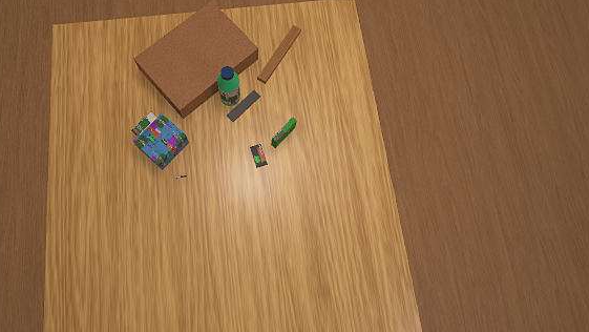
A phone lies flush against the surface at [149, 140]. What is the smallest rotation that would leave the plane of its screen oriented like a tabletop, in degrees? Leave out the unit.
0

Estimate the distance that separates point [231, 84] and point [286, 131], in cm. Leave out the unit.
17.5

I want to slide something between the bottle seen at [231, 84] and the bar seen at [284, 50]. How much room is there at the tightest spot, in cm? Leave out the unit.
6.0

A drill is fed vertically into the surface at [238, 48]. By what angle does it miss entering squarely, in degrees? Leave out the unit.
0

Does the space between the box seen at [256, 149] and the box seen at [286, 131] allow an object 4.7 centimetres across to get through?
No

